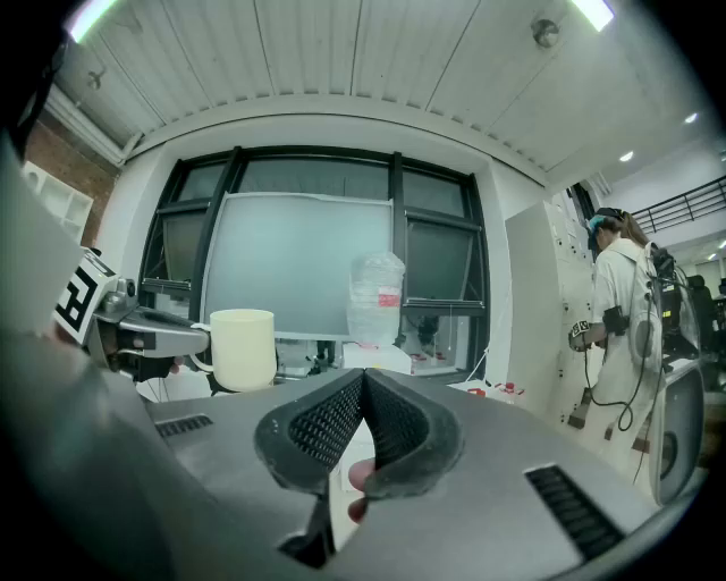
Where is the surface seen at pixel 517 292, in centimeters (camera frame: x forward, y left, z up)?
(113.0, -127.8, -5.9)

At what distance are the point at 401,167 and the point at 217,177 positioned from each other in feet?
6.592

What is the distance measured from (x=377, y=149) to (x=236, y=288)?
76.33 inches

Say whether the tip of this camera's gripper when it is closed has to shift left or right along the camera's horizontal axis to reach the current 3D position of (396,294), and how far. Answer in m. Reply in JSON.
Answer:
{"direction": "right", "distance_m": 0.168}

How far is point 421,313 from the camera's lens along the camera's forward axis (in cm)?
139.0

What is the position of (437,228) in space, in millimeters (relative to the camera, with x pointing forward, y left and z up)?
(1610, -751, 573)

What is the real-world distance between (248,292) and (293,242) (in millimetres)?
580

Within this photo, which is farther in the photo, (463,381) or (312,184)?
(312,184)

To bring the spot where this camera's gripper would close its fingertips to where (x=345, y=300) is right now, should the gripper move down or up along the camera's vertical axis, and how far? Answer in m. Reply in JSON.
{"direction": "down", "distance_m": 0.072}

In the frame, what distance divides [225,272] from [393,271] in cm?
147.4

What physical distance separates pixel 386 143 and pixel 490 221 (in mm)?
1321

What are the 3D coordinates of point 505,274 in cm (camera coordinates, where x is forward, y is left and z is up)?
(126.5, -126.5, 9.8)

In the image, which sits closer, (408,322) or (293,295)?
(293,295)

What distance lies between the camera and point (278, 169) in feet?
4.987

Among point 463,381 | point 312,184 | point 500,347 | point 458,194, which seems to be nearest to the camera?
point 500,347

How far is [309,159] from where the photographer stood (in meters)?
1.575

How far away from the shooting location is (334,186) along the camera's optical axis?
1.571 meters

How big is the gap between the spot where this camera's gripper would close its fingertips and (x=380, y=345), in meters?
0.686

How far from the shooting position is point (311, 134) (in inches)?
52.82

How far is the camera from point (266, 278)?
4.402ft

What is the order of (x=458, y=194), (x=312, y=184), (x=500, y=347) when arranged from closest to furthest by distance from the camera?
(x=500, y=347)
(x=312, y=184)
(x=458, y=194)

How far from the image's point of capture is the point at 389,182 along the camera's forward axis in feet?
5.313

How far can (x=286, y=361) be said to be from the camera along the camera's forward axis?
1433 mm

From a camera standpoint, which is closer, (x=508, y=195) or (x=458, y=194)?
(x=508, y=195)

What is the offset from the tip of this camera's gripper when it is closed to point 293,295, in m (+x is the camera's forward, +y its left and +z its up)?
(1.251, 0.574, -0.034)

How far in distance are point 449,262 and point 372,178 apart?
1198 mm

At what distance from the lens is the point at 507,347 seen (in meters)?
1.147
